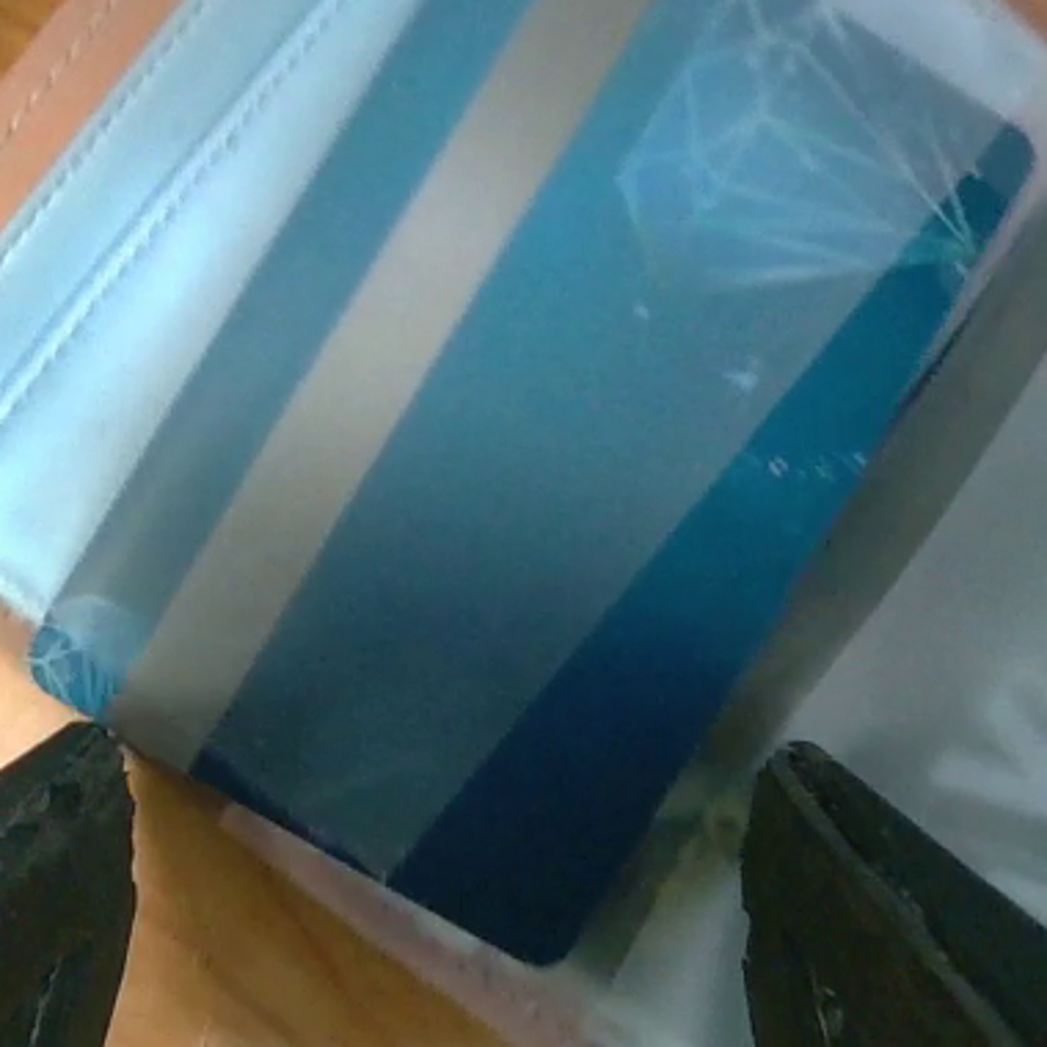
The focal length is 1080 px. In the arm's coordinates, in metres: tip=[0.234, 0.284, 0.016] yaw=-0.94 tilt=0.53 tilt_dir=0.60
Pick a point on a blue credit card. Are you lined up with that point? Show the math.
Blue credit card: at (500, 472)
Where the gripper would land: (451, 781)
Gap right in the image ≈ 0.004 m
Gap up in the image ≈ 0.026 m
Image right, in the arm's axes = (cos(yaw), sin(yaw)) = (cos(-0.94), sin(-0.94)) = (0.590, -0.808)
Image up, in the arm's axes = (-sin(yaw), cos(yaw)) = (0.808, 0.590)
Move = gap right · image right + gap up · image up = 0.004 · (0.590, -0.808) + 0.026 · (0.808, 0.590) = (0.023, 0.012) m
New position = tip + move = (0.234, 0.284) + (0.023, 0.012) = (0.257, 0.296) m
Length of the move = √(0.023² + 0.012²) = 0.026 m
Lined up (within 0.02 m)? 0.026 ≥ 0.02, so no
